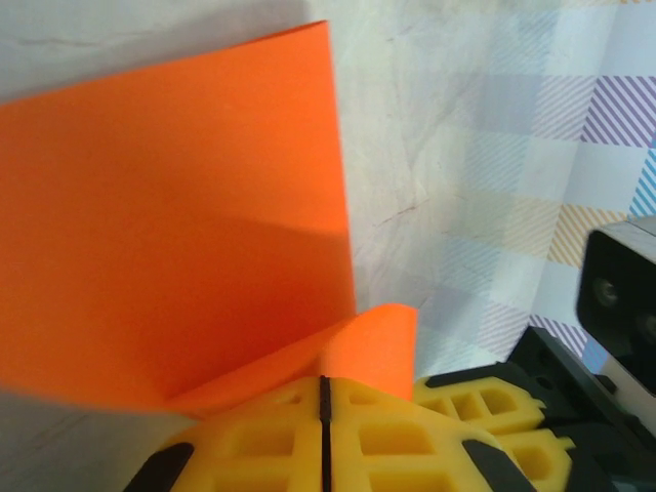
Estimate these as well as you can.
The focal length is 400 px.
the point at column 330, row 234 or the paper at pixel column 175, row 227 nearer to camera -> paper at pixel column 175, row 227
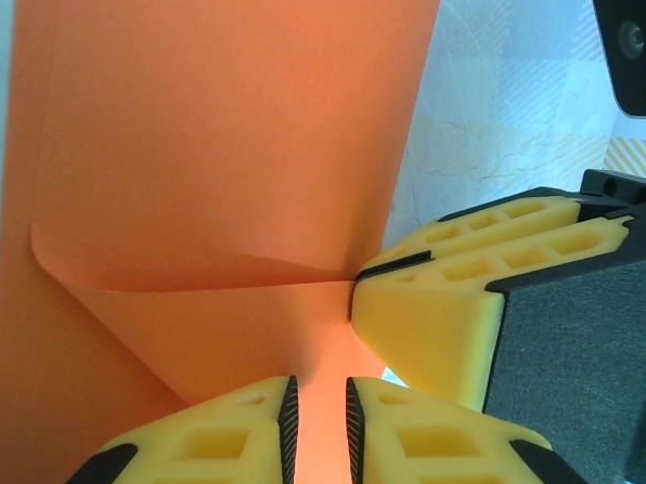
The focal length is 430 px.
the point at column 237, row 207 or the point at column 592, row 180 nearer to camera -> point at column 237, row 207
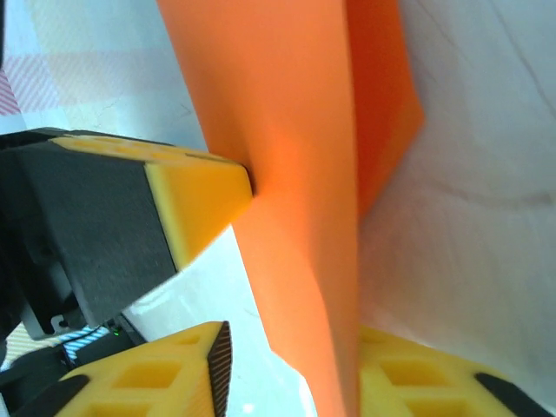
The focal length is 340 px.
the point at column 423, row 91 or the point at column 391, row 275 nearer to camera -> point at column 423, row 91
